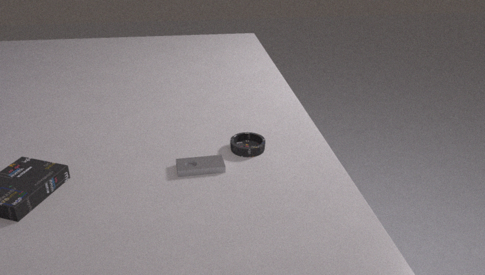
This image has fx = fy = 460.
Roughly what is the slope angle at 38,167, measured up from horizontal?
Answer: 0°
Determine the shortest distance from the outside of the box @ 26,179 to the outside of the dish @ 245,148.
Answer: 9.6 inches
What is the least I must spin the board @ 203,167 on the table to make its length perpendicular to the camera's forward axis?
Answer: 12°
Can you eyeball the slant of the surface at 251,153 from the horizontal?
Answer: 87°
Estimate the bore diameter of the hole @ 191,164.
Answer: 0.7 inches
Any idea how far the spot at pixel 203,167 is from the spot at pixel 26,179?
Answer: 9.5 inches
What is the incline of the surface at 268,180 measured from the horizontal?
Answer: 0°
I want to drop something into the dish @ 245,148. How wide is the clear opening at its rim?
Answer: 1.9 inches
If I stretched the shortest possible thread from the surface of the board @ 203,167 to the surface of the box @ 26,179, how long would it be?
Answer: 6.0 inches
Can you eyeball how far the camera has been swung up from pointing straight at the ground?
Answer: 62°
